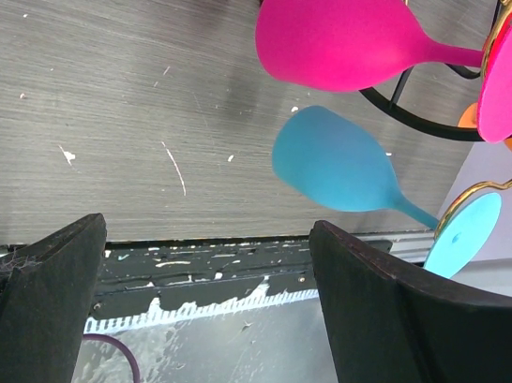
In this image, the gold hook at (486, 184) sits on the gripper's right.
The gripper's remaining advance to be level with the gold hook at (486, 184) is 2.5 in.
